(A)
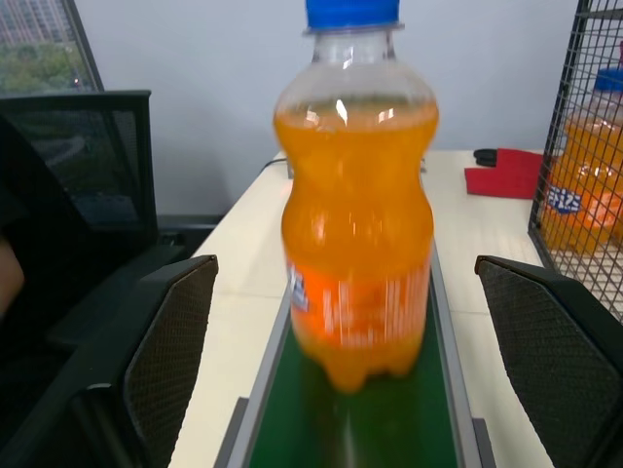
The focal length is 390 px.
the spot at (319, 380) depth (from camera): 17.7 cm.
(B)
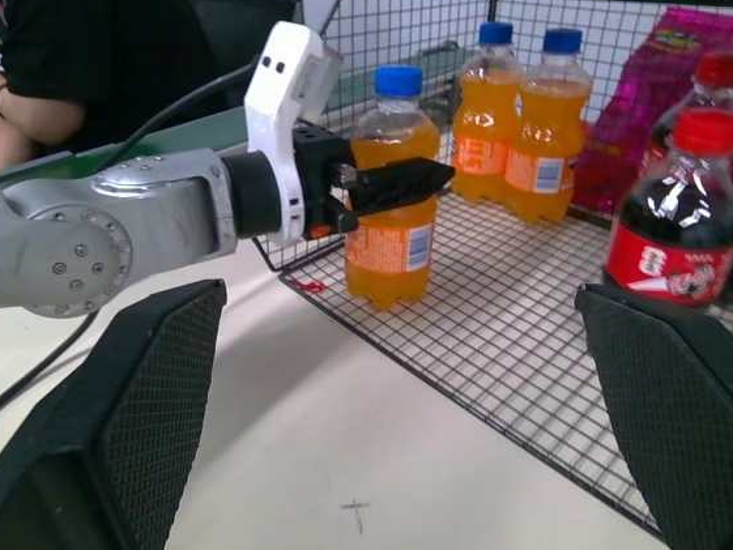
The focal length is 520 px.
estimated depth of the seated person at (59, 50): 74.9 cm.
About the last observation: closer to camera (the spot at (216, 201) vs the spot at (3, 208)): The spot at (3, 208).
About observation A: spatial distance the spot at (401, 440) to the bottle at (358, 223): 8.8 cm.
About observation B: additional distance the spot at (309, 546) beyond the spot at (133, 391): 17.4 cm.
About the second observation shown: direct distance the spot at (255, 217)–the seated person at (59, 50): 69.3 cm.
